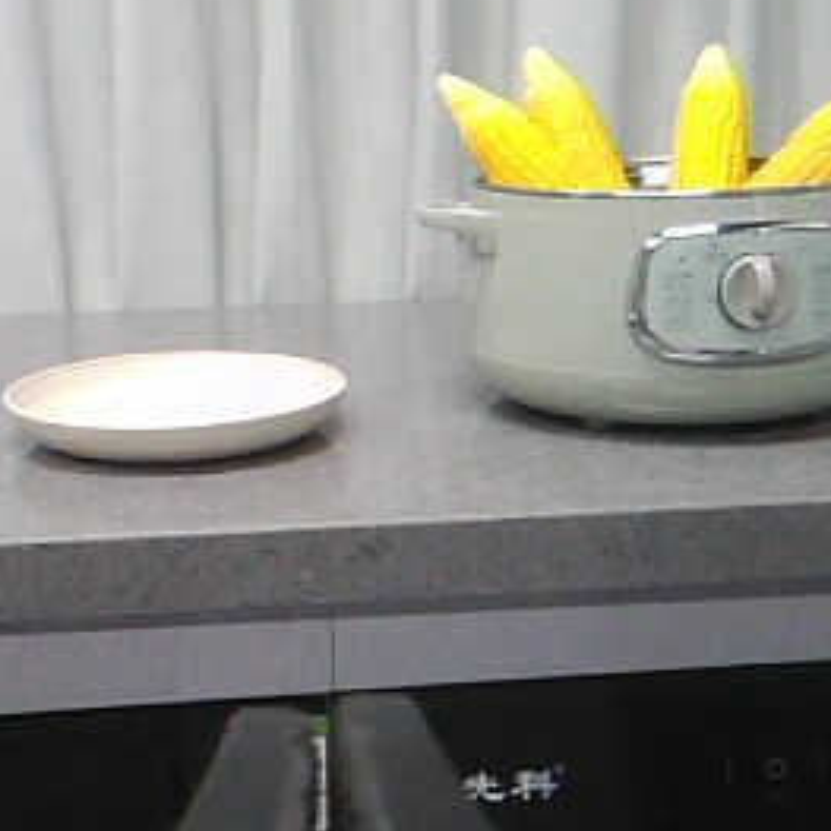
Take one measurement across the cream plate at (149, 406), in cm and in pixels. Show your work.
Physical size ≈ 17.9 cm
Edge pixels: (7, 406), (333, 406)
Size in pixels = 333 − 7 = 326 px
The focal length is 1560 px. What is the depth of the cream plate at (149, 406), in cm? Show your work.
Distance from the camera = focal length × physical size / size in pixels = 1560 × 17.9 / 326 = 85.7 cm
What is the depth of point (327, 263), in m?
1.358
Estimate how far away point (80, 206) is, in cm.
134.0
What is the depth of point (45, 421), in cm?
83.0
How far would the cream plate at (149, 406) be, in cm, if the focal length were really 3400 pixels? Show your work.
Distance from the camera = focal length × physical size / size in pixels = 3400 × 17.9 / 326 = 186.7 cm
